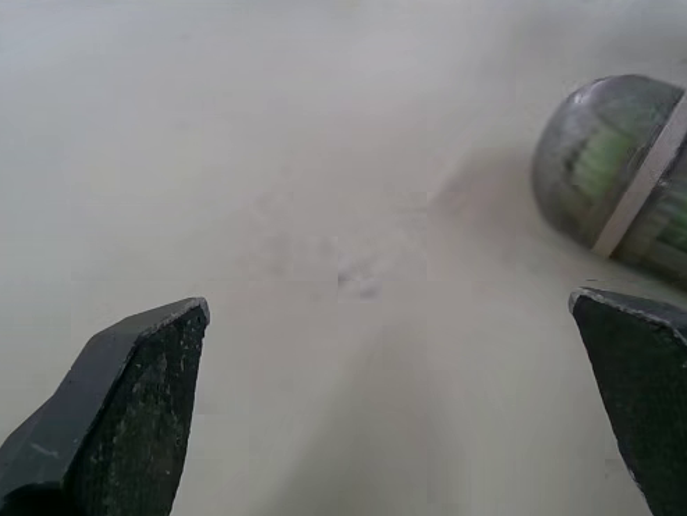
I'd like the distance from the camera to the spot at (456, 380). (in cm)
13.6 cm.
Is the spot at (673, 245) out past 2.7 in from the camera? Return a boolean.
True
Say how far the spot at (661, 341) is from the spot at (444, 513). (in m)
0.060 m.
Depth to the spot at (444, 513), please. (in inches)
4.4 in.
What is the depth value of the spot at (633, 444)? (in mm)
83 mm.
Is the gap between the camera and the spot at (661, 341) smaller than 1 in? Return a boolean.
False
